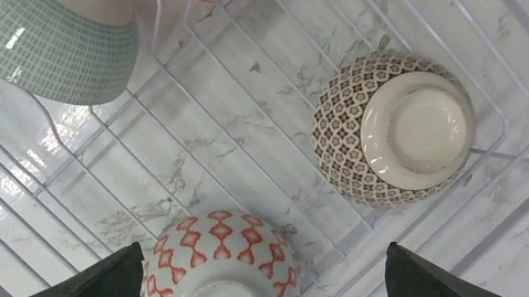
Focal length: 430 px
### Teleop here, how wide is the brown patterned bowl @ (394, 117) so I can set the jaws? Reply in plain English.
About 0.103 m across.

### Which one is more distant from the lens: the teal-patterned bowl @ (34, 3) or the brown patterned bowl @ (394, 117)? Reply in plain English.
The brown patterned bowl, I'd say.

